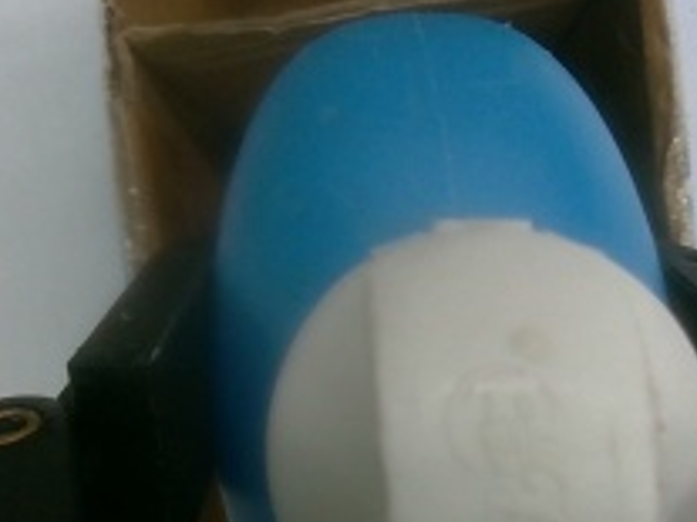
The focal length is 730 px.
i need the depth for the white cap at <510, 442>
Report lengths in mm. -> Roughly 56 millimetres.
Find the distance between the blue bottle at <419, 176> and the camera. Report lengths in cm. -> Close to 8 centimetres.
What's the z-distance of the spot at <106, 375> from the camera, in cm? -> Maybe 7 centimetres.
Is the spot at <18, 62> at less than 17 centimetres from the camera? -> No
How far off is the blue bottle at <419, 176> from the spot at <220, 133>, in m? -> My estimate is 0.11 metres.
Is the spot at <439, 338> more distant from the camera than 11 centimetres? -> No
